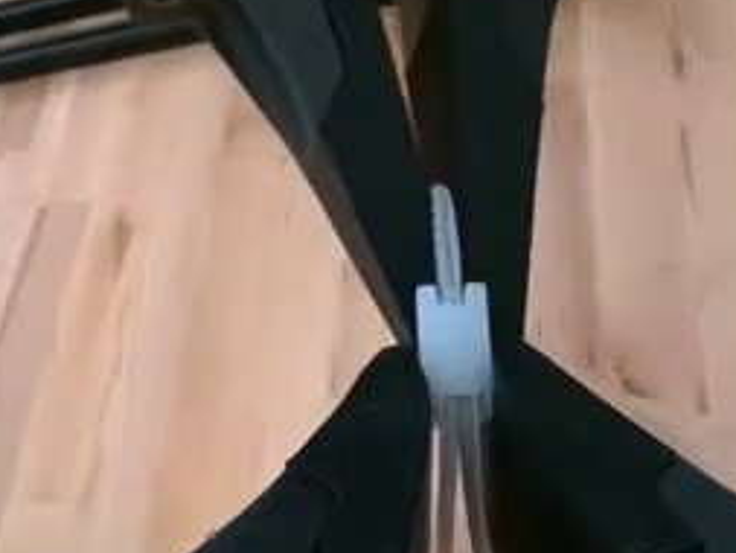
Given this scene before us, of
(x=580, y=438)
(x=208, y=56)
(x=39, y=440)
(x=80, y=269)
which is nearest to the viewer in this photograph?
(x=580, y=438)

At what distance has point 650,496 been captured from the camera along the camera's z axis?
0.070m

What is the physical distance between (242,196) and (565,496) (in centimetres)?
50.5

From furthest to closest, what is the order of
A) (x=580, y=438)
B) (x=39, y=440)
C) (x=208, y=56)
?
(x=208, y=56), (x=39, y=440), (x=580, y=438)

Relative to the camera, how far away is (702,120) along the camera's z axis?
490 millimetres

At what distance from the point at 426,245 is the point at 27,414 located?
0.468 m

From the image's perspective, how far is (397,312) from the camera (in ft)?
0.374

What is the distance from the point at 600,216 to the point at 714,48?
0.123 m

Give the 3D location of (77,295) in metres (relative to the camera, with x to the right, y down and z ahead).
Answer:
(-0.174, 0.011, 0.564)

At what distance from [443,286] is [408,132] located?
0.019 meters

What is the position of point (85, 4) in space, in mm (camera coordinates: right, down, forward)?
(-213, -206, 699)

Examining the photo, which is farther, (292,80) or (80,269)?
(80,269)

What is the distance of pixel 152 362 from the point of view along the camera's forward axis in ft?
1.702

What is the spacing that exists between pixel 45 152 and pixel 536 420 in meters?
0.616

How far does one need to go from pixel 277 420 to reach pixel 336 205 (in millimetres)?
368

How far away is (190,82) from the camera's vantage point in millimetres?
635

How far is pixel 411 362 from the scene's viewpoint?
0.325ft

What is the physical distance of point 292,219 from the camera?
0.541m

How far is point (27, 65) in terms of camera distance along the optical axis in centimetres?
68.8

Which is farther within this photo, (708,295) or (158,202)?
(158,202)

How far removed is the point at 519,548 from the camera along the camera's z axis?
8.3 centimetres

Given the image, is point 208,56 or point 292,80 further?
point 208,56

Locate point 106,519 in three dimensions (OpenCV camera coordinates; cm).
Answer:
(-13.2, 12.1, 47.7)
